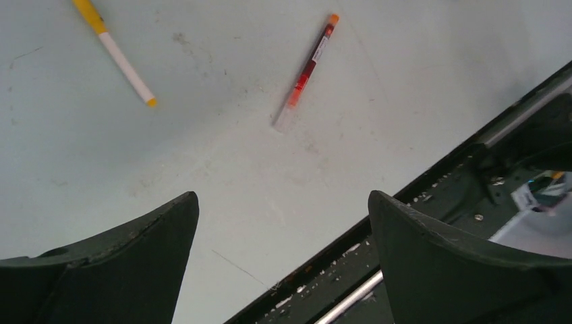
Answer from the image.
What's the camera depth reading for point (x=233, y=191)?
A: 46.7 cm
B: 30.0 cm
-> B: 30.0 cm
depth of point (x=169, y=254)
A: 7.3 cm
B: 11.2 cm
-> B: 11.2 cm
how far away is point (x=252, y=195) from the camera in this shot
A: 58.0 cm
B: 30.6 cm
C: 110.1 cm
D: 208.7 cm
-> B: 30.6 cm
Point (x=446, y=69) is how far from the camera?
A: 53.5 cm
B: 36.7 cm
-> B: 36.7 cm
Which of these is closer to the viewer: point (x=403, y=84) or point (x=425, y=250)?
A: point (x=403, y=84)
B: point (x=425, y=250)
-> B: point (x=425, y=250)
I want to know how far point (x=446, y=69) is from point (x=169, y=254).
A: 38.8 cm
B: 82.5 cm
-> A: 38.8 cm
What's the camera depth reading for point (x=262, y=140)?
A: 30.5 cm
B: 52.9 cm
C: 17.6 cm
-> A: 30.5 cm
